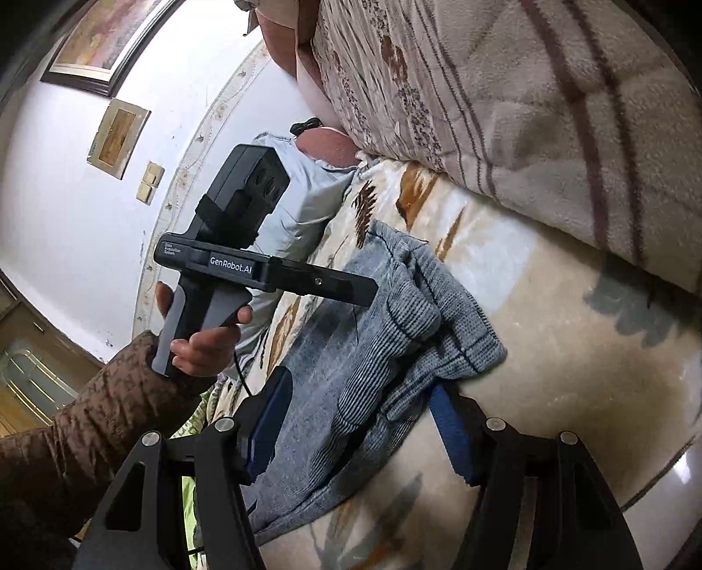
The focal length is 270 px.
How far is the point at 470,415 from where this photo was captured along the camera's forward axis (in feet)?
0.267

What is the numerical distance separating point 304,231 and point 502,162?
508mm

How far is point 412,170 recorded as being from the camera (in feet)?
0.944

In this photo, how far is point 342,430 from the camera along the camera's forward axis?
127 mm

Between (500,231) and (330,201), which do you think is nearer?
(500,231)

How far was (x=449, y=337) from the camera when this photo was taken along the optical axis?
10.9cm

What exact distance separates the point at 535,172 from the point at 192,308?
0.827ft

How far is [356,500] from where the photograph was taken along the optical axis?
127mm

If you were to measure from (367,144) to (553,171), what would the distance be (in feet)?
1.458

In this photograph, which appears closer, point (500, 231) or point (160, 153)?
point (500, 231)

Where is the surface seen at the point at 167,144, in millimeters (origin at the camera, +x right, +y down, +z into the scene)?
(-746, -614, 732)

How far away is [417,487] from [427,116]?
0.232m

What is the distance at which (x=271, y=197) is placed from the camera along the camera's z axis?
0.219 metres

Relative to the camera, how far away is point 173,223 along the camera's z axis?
2.884 feet

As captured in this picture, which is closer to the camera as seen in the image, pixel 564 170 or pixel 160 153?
pixel 564 170

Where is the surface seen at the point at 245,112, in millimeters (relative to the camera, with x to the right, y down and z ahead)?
(-406, -687, 752)

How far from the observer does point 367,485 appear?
0.127 m

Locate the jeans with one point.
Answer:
[351, 373]
